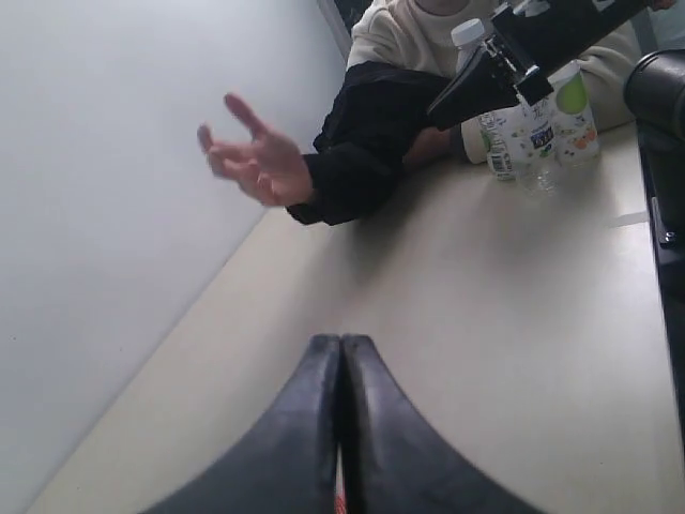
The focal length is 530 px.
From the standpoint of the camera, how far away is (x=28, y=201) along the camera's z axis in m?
0.72

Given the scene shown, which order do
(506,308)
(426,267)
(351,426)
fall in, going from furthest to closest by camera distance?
(426,267) → (506,308) → (351,426)

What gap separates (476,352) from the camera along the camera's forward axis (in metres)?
0.52

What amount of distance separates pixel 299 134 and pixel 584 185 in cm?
77.6

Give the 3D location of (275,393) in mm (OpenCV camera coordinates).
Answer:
(-75, 186, 612)

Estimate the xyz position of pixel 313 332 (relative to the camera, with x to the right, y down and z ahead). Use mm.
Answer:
(-35, 128, 677)

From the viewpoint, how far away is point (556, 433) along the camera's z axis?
0.41 metres

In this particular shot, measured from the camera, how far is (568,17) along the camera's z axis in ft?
1.31

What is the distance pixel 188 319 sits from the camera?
880 mm

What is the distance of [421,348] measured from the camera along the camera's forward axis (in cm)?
55.8

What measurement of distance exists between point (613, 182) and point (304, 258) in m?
0.46

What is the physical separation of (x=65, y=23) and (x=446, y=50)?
0.61 metres

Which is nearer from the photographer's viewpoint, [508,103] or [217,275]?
[508,103]

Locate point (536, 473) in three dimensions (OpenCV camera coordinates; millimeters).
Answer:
(145, 178, 393)

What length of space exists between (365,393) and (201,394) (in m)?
0.65

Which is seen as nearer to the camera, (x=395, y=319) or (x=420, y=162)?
(x=395, y=319)

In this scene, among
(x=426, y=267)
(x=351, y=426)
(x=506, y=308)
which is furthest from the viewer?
(x=426, y=267)

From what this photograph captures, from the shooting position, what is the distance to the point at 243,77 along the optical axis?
114.6cm

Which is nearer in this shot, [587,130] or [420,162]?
[587,130]

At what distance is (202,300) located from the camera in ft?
3.00

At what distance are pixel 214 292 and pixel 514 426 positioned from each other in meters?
0.61

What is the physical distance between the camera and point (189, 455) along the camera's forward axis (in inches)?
23.40

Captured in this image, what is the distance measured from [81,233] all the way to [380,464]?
803mm
